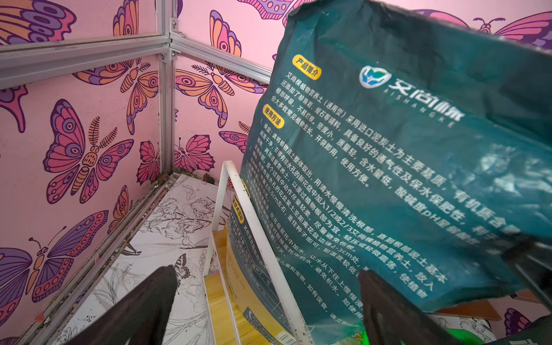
(1) How far would I have to move to get from the spot at pixel column 81, row 216 to the spot at pixel column 296, row 57 in a straight line (cm)? Answer in JSON.
Solution: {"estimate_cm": 52.3}
(2) The spot at pixel column 399, row 158 vs the spot at pixel column 296, row 57: is the first one nearer the camera? Answer in JSON.
Solution: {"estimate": true}
(3) Which of the spot at pixel column 461, row 240 or the spot at pixel column 323, row 189 is the shorter distance from the camera? Answer in JSON.
Solution: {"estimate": "spot at pixel column 461, row 240"}
(4) Compared with the spot at pixel column 81, row 216, is the spot at pixel column 375, row 121 farther from the camera? Answer in JSON.
Solution: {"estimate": false}
